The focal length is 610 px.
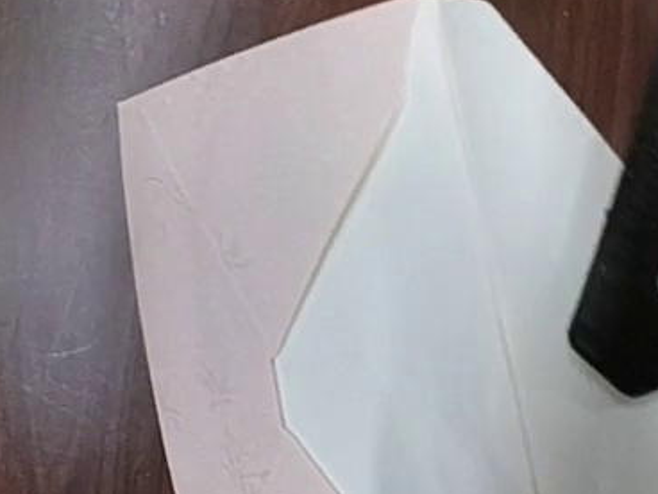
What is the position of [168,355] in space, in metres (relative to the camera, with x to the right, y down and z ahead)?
(-0.048, 0.031, 0.174)

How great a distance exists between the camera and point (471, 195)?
0.094 meters

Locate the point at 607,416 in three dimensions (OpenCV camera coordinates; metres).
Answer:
(0.043, 0.026, 0.085)

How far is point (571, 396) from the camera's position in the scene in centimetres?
8.8

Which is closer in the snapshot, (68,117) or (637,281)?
(637,281)

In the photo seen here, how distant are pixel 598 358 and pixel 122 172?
0.148 m

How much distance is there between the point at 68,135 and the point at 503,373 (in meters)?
0.150

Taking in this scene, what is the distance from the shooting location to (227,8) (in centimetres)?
17.8

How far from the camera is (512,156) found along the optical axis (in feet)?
0.289

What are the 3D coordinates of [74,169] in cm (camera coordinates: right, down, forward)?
(-8.0, -2.5, 17.9)

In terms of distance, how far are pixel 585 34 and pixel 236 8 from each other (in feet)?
0.373

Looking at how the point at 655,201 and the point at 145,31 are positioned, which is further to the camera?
the point at 145,31

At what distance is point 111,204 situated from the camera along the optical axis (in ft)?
0.592

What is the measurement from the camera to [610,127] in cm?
18.6

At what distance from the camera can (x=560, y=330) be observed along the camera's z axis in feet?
0.289

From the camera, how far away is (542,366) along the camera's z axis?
0.091 meters

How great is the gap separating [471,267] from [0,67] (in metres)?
0.166

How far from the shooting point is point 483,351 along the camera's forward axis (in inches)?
3.83

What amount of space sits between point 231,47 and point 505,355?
0.129 metres

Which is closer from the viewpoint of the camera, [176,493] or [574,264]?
[574,264]

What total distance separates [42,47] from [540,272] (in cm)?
16.8
